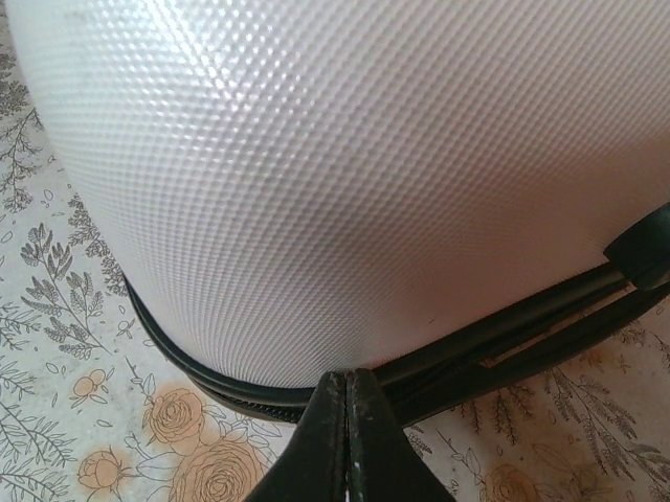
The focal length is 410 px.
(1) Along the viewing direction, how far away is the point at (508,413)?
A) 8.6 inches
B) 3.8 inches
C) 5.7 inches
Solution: A
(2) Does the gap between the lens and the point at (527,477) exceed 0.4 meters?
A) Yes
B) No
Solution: B
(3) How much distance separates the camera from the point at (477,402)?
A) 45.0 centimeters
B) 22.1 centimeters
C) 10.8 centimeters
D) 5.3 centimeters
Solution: B
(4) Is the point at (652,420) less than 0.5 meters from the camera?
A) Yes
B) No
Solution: A
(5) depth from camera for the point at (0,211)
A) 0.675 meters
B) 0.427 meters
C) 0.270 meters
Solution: C
